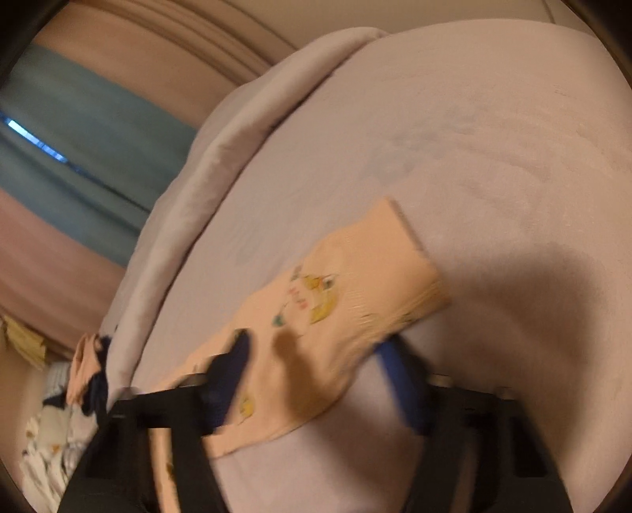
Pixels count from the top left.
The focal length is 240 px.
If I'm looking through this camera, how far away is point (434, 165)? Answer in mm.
155 mm

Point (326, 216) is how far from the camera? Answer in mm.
205 mm

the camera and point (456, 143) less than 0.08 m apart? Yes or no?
no

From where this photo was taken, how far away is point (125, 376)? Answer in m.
0.476 m

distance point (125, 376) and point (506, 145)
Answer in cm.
84.0 cm

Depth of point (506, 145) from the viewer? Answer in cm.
11.6 cm

